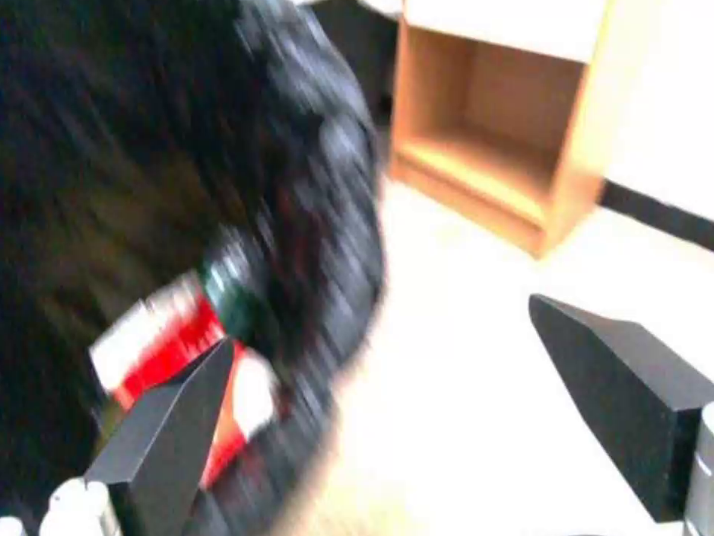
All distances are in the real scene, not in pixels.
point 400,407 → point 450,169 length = 0.479 m.
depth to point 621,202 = 0.839 m.
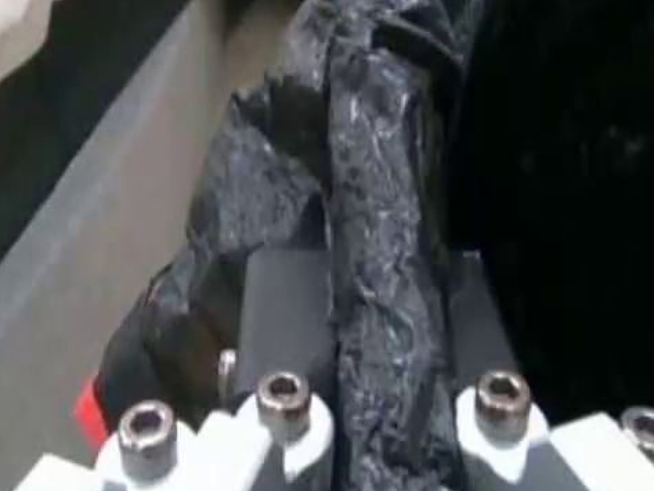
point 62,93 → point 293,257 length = 0.560 m.
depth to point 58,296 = 0.563 m.
